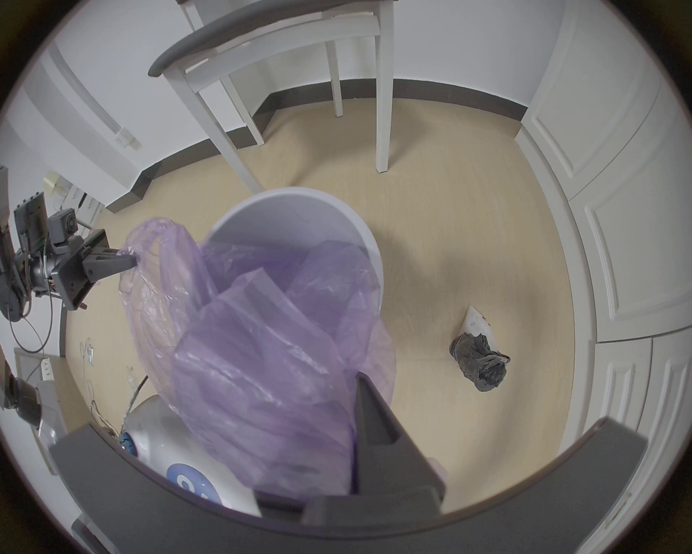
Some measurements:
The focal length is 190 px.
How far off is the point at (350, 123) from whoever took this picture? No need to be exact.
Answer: 57 cm
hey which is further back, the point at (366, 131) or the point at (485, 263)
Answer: the point at (366, 131)
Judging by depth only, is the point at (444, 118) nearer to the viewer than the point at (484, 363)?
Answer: no
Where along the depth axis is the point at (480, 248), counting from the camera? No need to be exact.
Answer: 40 cm
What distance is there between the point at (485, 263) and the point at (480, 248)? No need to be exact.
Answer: 4 cm
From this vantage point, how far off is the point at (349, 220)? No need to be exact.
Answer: 18 cm
